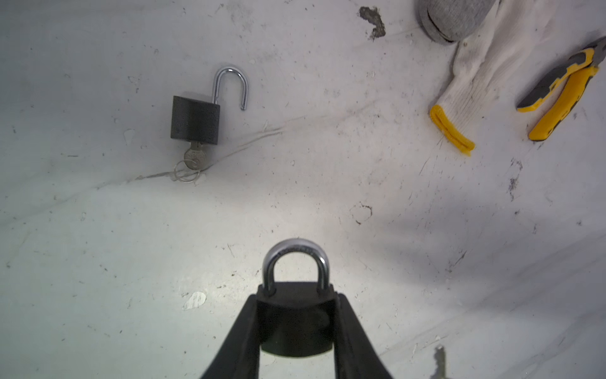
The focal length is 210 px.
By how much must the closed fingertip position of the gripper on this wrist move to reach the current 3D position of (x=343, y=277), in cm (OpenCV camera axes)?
(4.6, 3.3, 11.6)

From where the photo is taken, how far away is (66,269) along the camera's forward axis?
151 mm

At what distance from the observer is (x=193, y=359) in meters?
0.178

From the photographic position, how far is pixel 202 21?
16.2 cm

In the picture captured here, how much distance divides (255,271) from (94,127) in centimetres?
15.6

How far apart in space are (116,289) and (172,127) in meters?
0.121

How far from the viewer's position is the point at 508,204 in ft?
0.871

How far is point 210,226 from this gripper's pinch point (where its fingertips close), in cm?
10.9

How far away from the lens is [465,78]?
21.7cm

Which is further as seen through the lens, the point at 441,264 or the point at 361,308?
the point at 441,264

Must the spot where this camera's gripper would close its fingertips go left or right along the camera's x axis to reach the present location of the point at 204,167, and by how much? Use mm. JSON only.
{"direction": "left", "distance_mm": 74}

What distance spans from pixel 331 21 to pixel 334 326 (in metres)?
0.216

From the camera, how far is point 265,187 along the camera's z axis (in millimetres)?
184

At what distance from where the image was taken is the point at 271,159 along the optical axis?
18.3 cm

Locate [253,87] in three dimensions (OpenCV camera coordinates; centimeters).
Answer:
(-3.6, -7.6, 17.5)

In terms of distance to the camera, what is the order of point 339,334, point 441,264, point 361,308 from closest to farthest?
1. point 339,334
2. point 361,308
3. point 441,264

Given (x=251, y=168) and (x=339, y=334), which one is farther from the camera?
(x=251, y=168)

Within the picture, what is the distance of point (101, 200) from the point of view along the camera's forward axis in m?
0.154

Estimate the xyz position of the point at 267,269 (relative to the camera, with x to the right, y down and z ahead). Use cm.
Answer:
(-1.2, 3.0, 8.4)

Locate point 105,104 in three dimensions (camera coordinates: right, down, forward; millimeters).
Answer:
(-135, -54, 150)

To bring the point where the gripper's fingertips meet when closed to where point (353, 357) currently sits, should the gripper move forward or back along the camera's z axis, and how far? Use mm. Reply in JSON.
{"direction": "back", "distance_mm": 32}

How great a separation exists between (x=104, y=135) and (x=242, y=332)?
0.538 ft

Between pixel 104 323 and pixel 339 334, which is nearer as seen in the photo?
pixel 339 334

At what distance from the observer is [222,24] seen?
0.544 ft

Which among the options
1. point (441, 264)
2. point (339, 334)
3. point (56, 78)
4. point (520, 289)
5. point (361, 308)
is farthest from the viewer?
point (520, 289)

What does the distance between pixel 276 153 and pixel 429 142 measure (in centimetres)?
16.4

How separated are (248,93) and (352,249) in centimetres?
16.4
